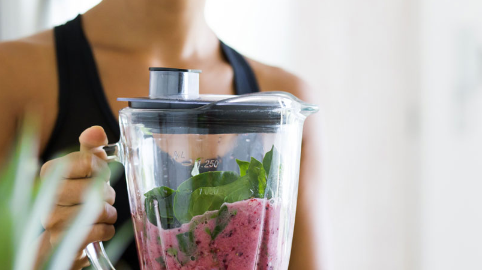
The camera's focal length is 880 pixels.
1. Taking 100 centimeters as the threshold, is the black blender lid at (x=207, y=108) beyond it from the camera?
no
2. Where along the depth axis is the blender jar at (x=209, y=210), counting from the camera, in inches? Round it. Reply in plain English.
Measured from the camera, the blender jar at (x=209, y=210) is 27 inches away.
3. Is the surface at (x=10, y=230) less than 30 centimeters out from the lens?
no
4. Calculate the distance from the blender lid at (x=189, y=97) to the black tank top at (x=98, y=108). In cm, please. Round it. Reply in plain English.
From the blender lid at (x=189, y=97) to the black tank top at (x=98, y=108) it is 34 centimeters.
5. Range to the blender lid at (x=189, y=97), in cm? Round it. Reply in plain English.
The depth of the blender lid at (x=189, y=97) is 69 centimeters.
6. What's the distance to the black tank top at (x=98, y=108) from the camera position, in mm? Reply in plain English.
Relative to the camera, the black tank top at (x=98, y=108) sits at a depth of 1010 millimeters.
